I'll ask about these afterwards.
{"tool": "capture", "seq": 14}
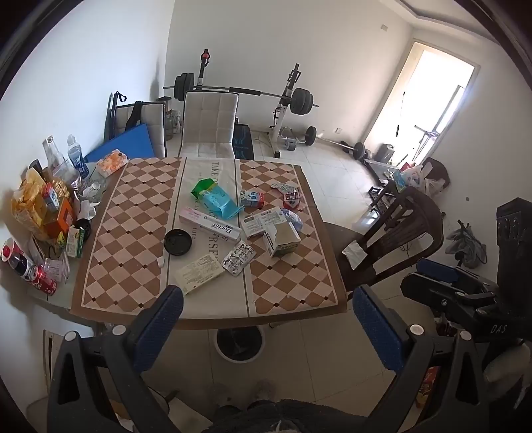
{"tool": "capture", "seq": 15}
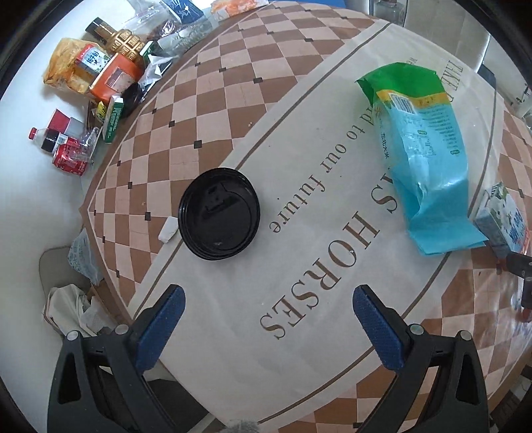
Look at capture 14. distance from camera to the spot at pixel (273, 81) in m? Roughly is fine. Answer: 2.0 m
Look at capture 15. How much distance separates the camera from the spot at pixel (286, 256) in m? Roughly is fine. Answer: 0.2 m
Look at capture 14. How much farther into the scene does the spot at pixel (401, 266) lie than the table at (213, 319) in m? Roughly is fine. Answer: 0.4 m
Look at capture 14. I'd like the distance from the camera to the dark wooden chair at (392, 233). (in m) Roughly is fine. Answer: 1.1 m
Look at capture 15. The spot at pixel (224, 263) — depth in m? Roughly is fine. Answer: 0.2 m
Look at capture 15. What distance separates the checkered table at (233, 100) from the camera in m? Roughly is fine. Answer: 0.2 m
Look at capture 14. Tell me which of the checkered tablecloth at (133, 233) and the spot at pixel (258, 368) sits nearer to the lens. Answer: the checkered tablecloth at (133, 233)
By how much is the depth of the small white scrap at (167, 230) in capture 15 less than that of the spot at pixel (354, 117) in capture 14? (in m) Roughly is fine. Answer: 2.3 m
